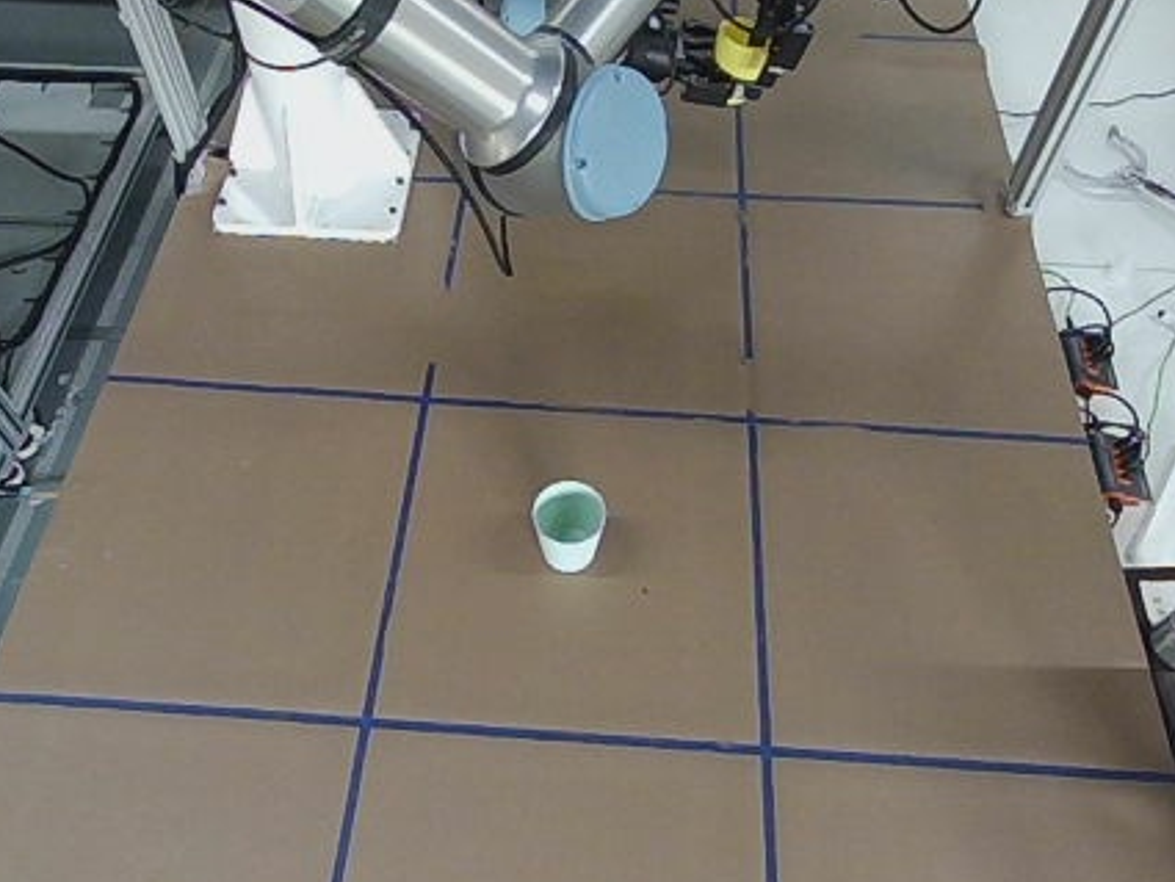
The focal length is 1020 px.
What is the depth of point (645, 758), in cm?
100.2
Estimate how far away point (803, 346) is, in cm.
130.4
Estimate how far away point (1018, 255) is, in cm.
139.9
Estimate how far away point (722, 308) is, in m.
1.346
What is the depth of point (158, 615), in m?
1.088
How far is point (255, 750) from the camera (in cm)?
100.7
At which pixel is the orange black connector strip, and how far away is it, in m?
(1118, 454), 1.281 m
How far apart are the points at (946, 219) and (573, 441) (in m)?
0.654
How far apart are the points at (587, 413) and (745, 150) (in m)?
0.545
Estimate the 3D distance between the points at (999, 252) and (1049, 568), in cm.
48.8
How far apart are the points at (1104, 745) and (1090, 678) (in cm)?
7.1
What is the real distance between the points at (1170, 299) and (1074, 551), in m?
0.580
